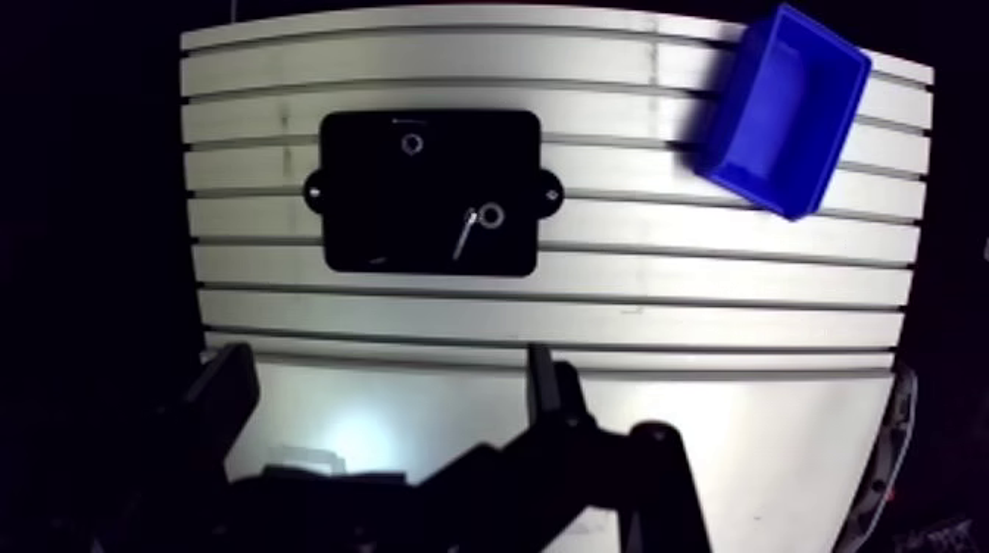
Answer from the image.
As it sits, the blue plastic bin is 7.4cm tall.
